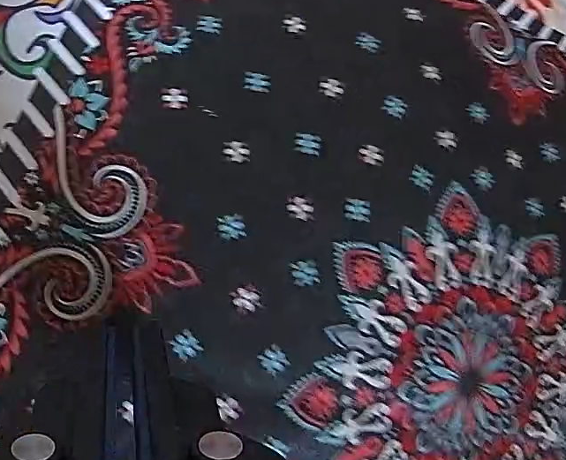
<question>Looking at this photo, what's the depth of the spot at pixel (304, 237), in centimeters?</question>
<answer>14.5</answer>
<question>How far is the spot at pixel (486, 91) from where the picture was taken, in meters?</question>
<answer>0.174</answer>
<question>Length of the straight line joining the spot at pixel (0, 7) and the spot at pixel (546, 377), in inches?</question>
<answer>8.1</answer>
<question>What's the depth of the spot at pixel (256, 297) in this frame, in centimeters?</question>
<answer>13.9</answer>
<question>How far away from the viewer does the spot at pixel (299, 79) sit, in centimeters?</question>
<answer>15.6</answer>
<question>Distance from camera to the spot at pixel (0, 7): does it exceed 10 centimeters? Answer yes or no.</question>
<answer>yes</answer>
